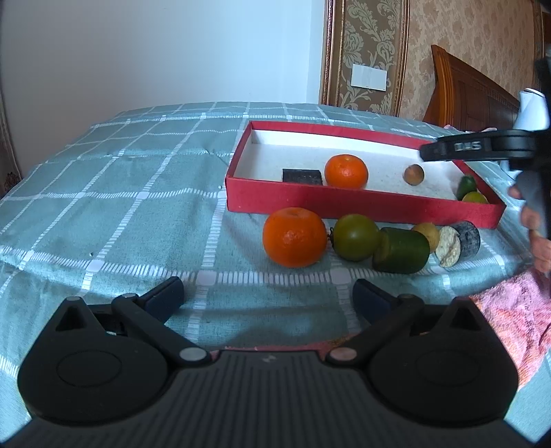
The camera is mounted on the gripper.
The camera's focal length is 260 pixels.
<question>How wide must the gripper open to fit around the orange at (293, 232)?</question>
<answer>1.7 inches.</answer>
<question>Which sits in front relative to the camera, the shallow red-rimmed box at (253, 192) or the orange at (293, 232)?</question>
<answer>The orange.</answer>
